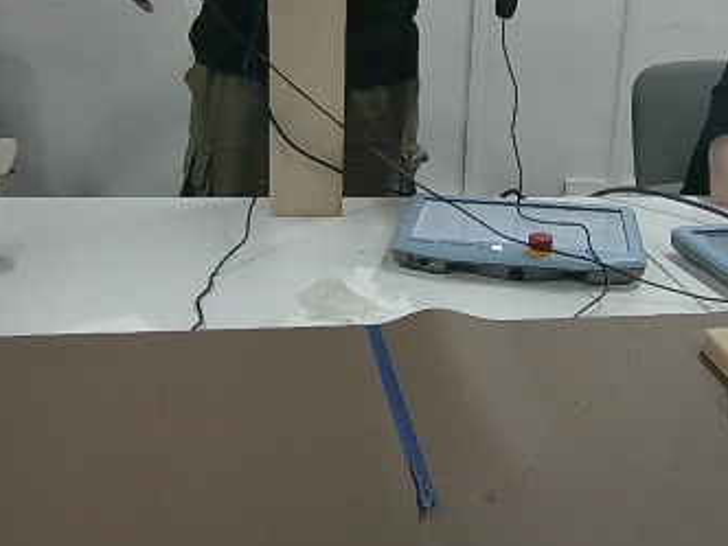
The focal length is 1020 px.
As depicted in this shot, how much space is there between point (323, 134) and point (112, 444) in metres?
0.785

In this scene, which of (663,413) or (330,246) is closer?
(663,413)

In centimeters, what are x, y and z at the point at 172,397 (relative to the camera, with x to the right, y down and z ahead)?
(-11.8, 7.8, 66.0)

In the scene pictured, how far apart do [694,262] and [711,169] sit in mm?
354

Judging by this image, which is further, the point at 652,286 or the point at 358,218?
the point at 358,218

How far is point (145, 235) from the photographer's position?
1.273 meters

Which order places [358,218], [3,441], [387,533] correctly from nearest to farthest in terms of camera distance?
[387,533] → [3,441] → [358,218]

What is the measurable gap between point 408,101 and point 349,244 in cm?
54.1

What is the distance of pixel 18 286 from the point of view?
3.650 feet

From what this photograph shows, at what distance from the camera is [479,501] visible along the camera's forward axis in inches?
21.71

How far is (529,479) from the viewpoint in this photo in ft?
1.878

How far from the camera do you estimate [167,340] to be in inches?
29.21

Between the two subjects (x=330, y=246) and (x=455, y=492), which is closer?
(x=455, y=492)

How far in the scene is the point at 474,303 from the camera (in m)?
1.085

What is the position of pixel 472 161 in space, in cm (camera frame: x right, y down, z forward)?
(29.2, -30.2, 273.0)

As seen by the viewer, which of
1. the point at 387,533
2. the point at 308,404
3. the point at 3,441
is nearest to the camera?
the point at 387,533

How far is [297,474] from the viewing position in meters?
0.578

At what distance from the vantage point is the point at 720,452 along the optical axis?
601 mm

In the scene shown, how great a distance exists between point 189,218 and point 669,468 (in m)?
0.877

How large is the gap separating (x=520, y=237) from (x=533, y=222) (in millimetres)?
66

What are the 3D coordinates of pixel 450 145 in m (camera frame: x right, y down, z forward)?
(0.231, -0.341, 2.714)

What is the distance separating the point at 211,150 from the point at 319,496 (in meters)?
1.191

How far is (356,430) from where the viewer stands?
0.623 m
